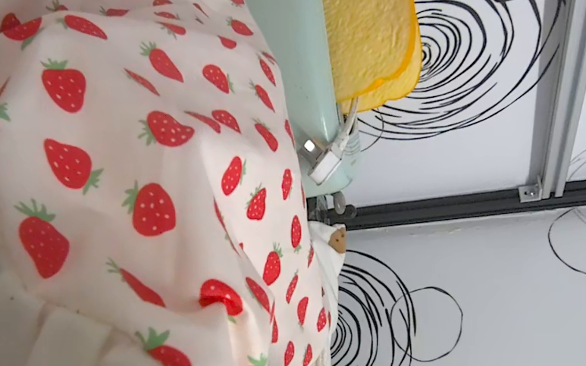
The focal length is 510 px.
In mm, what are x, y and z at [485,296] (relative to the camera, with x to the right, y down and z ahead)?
(305, 174, 815)

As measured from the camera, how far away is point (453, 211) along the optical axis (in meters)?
0.874

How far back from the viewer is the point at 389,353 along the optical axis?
81.1cm

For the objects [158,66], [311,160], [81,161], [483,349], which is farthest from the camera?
[483,349]

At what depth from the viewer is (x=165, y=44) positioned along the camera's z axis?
22.4 centimetres

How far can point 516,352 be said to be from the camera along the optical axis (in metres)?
0.760

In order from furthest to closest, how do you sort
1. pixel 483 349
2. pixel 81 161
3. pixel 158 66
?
1. pixel 483 349
2. pixel 158 66
3. pixel 81 161

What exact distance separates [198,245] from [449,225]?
0.783m

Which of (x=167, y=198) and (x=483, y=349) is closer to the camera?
(x=167, y=198)

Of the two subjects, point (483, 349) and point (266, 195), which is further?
point (483, 349)

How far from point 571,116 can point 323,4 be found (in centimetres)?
39.8

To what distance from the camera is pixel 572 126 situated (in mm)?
713

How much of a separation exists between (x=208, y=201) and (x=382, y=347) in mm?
711

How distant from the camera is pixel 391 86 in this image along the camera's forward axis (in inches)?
21.16

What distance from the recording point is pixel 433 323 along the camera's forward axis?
0.816 m

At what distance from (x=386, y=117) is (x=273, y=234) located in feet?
1.821

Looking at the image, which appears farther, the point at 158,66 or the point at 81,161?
the point at 158,66

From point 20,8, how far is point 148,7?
0.230 ft

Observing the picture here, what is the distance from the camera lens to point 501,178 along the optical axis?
85.6 cm

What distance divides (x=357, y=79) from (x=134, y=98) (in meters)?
0.335

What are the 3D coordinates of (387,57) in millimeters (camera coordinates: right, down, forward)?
(82, -100, 477)

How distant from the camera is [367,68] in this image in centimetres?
48.5

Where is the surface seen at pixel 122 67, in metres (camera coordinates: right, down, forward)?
(-0.062, -0.038, 0.189)
